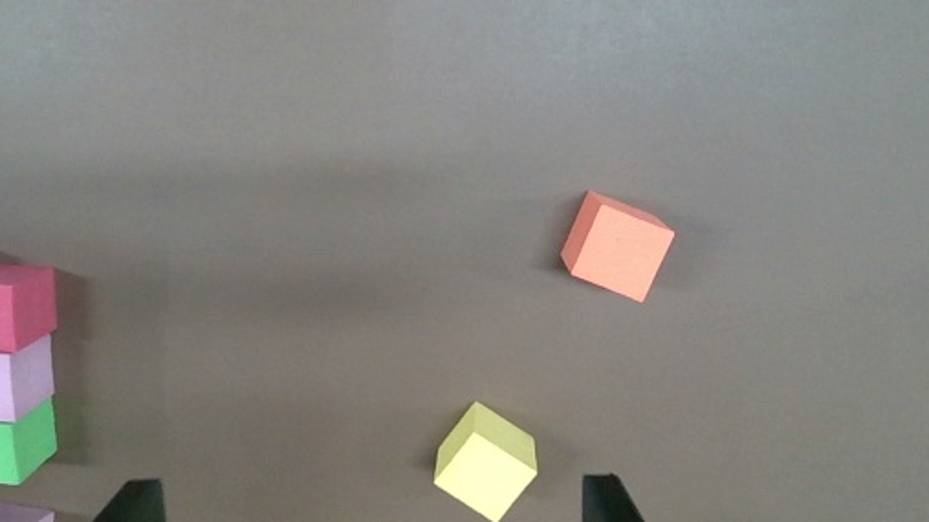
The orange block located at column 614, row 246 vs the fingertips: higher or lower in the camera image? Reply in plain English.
In the camera image, the orange block located at column 614, row 246 appears higher than the fingertips.
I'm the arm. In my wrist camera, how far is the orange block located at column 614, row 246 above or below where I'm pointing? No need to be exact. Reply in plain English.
In the eye-in-hand camera, the up/down gap between the gripper's aim and the orange block located at column 614, row 246 is 5 millimeters up.
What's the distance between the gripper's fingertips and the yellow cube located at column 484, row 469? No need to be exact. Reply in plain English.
The yellow cube located at column 484, row 469 sits 442 millimeters from the gripper's fingertips.
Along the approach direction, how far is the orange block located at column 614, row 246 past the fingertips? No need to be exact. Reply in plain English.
In the gripper's forward direction, the gap from the tips to the orange block located at column 614, row 246 measures 364 millimeters.
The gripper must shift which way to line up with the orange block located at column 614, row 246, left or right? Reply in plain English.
With respect to the fingers, the orange block located at column 614, row 246 is located on the right.
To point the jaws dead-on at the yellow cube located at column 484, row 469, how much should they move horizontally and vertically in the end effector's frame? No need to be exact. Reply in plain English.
To line the gripper up with the yellow cube located at column 484, row 469 in its own frame, it should move 66 millimeters right and 184 millimeters down.
